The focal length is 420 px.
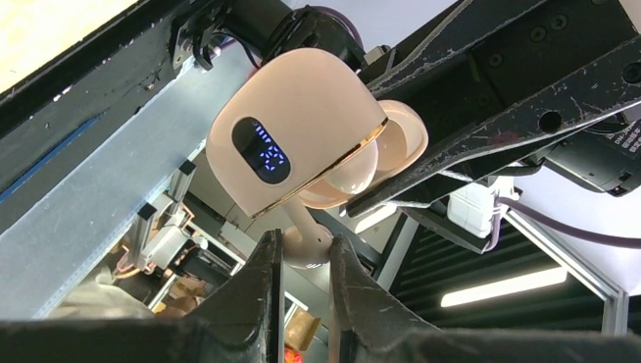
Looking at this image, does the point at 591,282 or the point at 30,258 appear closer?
the point at 30,258

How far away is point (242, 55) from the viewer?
707mm

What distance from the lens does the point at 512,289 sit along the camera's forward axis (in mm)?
3221

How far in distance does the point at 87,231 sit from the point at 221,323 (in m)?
0.59

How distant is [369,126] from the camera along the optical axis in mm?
104

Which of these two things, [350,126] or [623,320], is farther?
[623,320]

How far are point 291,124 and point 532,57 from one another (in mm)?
122

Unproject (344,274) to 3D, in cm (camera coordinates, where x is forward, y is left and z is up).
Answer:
(10.1, -0.6, -2.2)

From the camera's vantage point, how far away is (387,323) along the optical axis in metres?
0.07

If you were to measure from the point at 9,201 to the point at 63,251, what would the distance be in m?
0.25

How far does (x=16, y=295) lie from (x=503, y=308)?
341.9 centimetres

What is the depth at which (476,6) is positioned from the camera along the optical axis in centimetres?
15.7

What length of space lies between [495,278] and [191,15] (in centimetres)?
364.5

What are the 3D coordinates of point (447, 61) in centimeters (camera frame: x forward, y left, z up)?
(15.2, -4.5, 4.3)

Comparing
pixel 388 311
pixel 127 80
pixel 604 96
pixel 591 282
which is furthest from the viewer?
pixel 591 282

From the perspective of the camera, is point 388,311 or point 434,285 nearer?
point 388,311

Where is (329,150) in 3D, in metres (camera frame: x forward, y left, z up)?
(0.105, -0.002, 0.008)

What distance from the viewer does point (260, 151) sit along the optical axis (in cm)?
11.4

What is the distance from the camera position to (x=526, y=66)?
6.97 inches

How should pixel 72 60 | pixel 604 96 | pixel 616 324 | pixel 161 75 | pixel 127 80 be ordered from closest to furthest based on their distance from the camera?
pixel 604 96 → pixel 72 60 → pixel 127 80 → pixel 161 75 → pixel 616 324

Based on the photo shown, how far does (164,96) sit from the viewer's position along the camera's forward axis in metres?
0.48

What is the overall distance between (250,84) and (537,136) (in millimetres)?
106

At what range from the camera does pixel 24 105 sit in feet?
0.89
